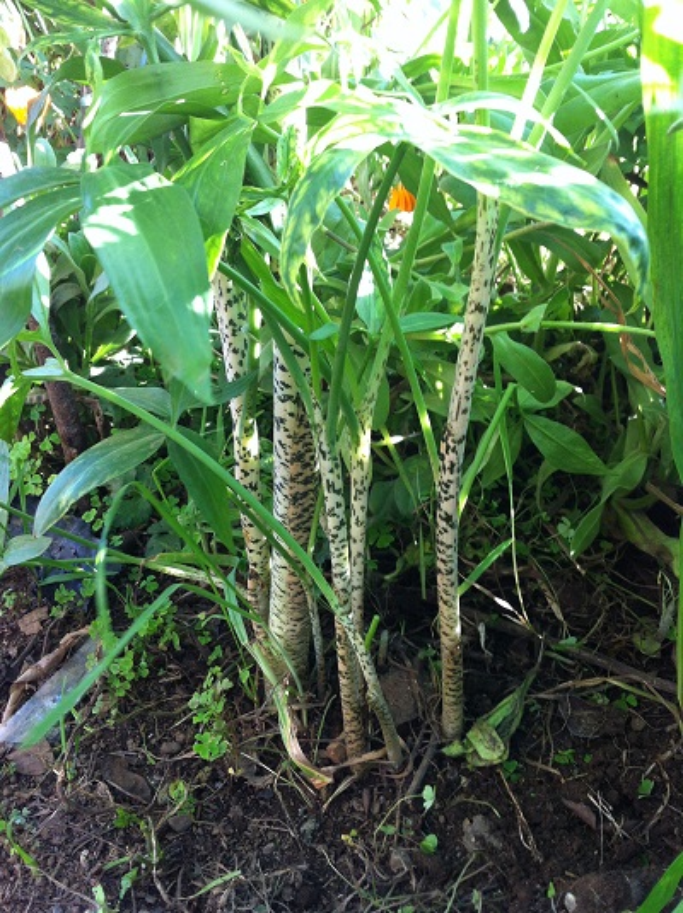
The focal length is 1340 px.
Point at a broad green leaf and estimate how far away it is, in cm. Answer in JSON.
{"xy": [463, 162], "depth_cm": 86.0}
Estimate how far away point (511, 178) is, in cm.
85.9
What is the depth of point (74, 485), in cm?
124.0
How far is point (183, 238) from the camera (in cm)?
89.5
